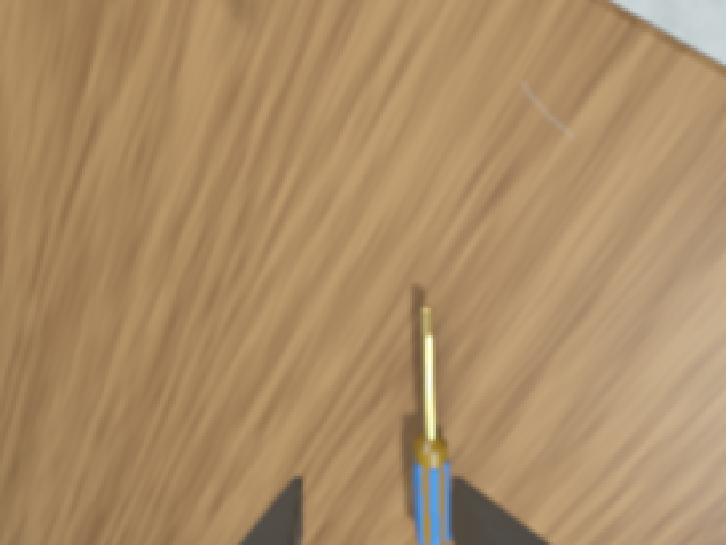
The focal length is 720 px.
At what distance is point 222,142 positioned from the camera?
0.264 m

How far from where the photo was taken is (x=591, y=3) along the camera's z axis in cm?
21.5

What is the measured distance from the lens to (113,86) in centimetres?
26.9

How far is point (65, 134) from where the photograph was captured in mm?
282

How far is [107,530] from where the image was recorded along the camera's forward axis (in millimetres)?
363

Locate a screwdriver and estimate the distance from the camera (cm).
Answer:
(429, 455), 27.2 cm
